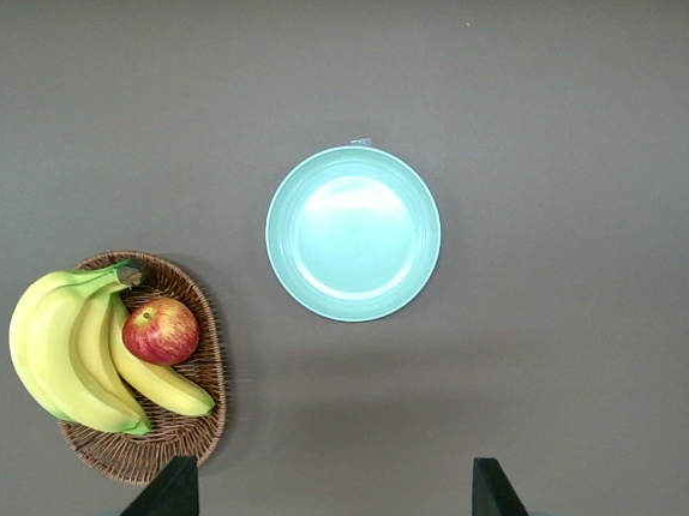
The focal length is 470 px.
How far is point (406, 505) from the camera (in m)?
0.581
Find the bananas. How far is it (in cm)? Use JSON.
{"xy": [72, 353], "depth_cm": 46.6}
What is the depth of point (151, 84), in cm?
53.7
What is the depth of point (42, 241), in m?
0.557
